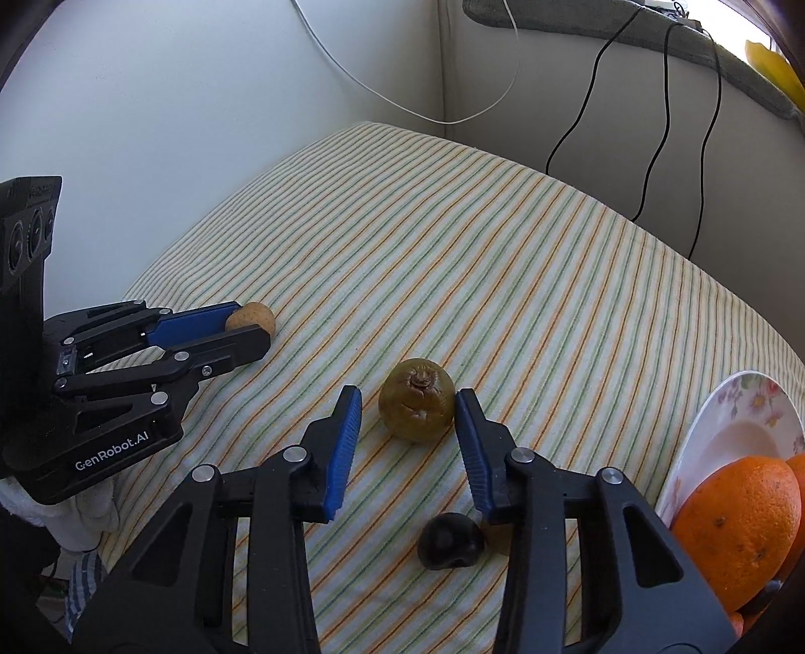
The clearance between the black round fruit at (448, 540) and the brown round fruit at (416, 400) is 30 millimeters.
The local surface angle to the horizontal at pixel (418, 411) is 34°.
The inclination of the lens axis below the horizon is 59°.
